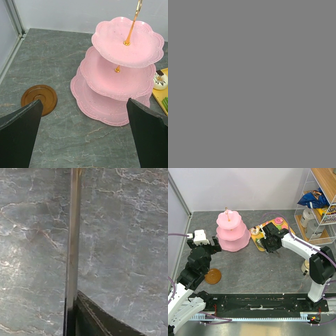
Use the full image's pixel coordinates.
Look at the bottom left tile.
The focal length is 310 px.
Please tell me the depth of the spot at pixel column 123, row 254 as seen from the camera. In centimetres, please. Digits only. 23.9
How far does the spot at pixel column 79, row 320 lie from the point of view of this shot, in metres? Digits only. 0.115
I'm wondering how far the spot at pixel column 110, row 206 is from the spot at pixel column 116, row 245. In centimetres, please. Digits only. 3.0
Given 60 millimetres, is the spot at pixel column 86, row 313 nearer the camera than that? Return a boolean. False
